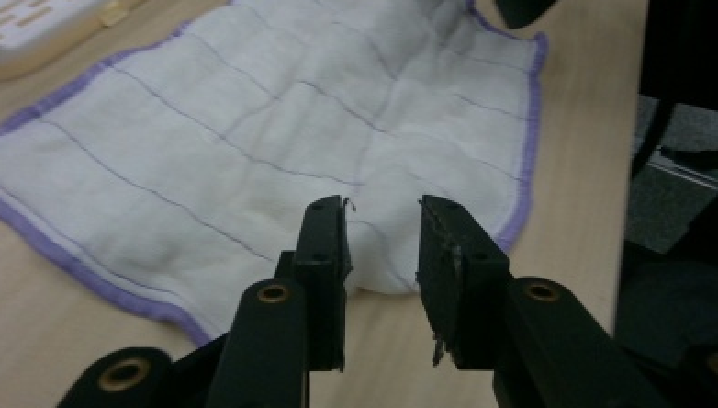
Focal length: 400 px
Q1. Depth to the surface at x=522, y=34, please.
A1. 11.2 inches from the camera.

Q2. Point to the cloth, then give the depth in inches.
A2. x=265, y=135, 7.9 inches

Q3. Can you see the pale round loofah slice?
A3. no

